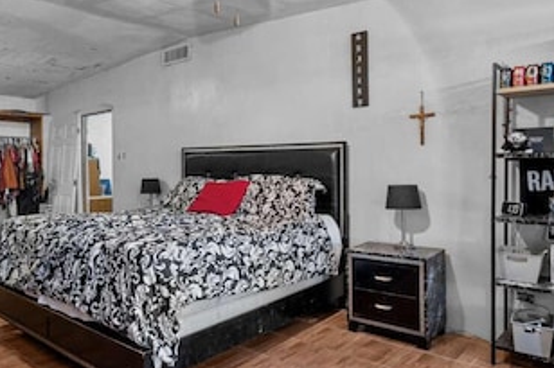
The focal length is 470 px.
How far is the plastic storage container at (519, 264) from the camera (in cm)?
275.8
